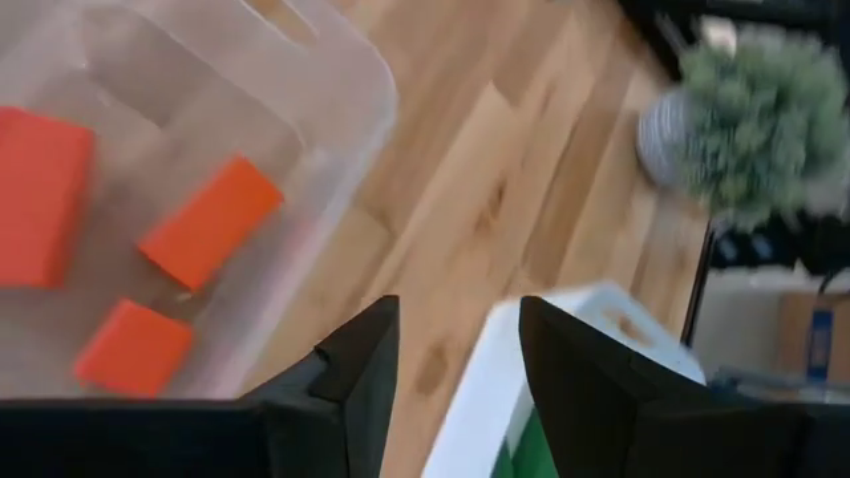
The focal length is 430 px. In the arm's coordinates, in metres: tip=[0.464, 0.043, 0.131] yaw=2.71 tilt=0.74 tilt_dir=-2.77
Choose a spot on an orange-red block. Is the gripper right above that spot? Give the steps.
Orange-red block: at (190, 244)
Spot straight below the gripper: (305, 316)
Gap right in the picture ≈ -0.059 m
Gap up in the picture ≈ 0.029 m
Picture right, in the arm's axes = (cos(yaw), sin(yaw)) = (cos(2.71), sin(2.71)) = (-0.908, 0.418)
Picture up, in the arm's axes = (-sin(yaw), cos(yaw)) = (-0.418, -0.908)
Move = gap right × picture right + gap up × picture up = -0.059 × (-0.908, 0.418) + 0.029 × (-0.418, -0.908) = (0.041, -0.051) m
Target = tip + move = (0.464, 0.043) + (0.041, -0.051) = (0.505, -0.008) m
Distance to move = √(0.041² + (-0.051)²) = 0.065 m
Lined up (within 0.02 m)? 0.065 ≥ 0.02, so no
